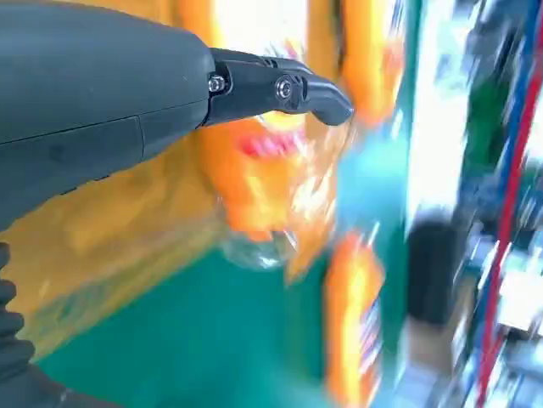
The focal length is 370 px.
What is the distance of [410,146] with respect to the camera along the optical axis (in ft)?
2.43

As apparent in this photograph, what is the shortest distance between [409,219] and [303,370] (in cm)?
44.7

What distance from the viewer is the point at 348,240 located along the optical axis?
23.00 inches

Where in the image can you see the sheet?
[102,229]

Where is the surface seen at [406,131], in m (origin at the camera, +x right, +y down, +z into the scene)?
(0.260, -0.140, 0.713)

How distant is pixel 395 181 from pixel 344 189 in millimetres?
222

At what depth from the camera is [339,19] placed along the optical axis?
424mm

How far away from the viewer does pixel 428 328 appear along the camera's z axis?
0.90m

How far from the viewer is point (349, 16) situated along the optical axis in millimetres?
423

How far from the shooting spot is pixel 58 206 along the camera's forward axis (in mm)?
216

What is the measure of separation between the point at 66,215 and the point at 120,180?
41 mm

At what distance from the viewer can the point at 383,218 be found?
70.4cm

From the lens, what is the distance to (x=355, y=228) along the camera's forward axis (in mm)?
604

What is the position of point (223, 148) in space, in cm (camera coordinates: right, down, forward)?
(-3.7, -4.2, 27.3)
